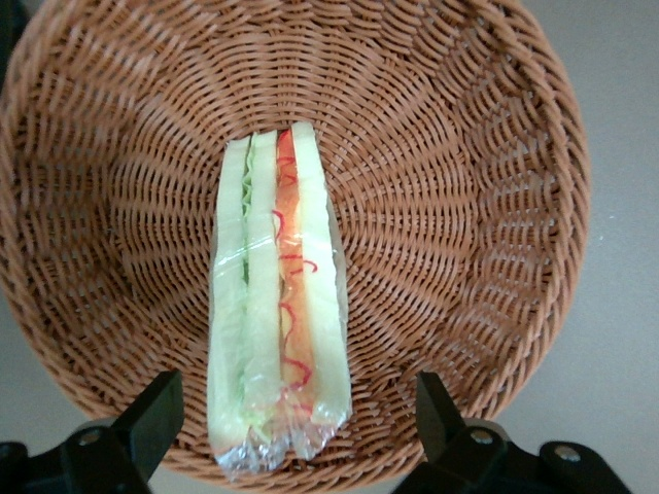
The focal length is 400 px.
(1) Compare the depth of pixel (587, 450) and pixel (266, 445); which is closer to the camera?
Solution: Pixel (587, 450).
(2) depth check: pixel (397, 421) beyond pixel (301, 166)? (Y/N)
Solution: Y.
(3) I'd like the distance from the camera to pixel (630, 250).
Solution: 10.0 inches.
(4) Looking at this photo, would you say pixel (610, 468) is nearer to the camera than pixel (62, 269)? (Y/N)
Solution: Y.
(5) how far away is pixel (301, 166) from pixel (630, 250)
Solution: 8.6 inches.
